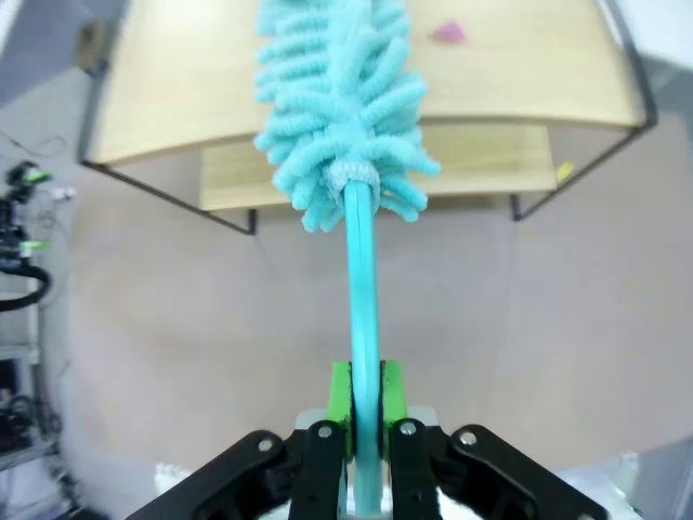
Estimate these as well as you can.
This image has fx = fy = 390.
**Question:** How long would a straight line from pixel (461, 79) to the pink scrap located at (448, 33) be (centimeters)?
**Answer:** ~3.8 cm

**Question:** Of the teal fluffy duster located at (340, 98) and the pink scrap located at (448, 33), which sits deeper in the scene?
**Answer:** the pink scrap

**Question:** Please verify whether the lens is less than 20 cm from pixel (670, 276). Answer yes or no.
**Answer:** no

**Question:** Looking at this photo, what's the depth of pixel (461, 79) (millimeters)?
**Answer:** ~215 mm

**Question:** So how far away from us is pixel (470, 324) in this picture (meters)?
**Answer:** ~0.535 m

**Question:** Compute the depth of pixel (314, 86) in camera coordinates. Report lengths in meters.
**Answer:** ~0.145 m

